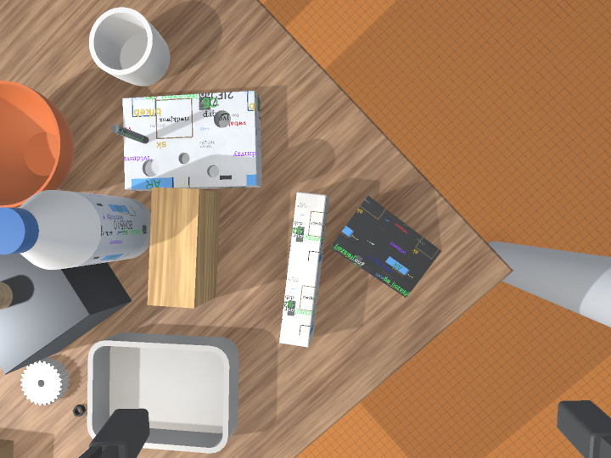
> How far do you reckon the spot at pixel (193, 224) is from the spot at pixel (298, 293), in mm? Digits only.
103
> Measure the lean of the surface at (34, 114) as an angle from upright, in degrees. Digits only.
43
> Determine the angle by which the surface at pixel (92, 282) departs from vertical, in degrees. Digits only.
0
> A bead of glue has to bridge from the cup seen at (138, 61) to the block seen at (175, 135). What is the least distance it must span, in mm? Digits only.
14
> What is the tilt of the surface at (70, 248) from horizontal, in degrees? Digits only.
62
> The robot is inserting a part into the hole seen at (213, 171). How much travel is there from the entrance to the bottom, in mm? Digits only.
6
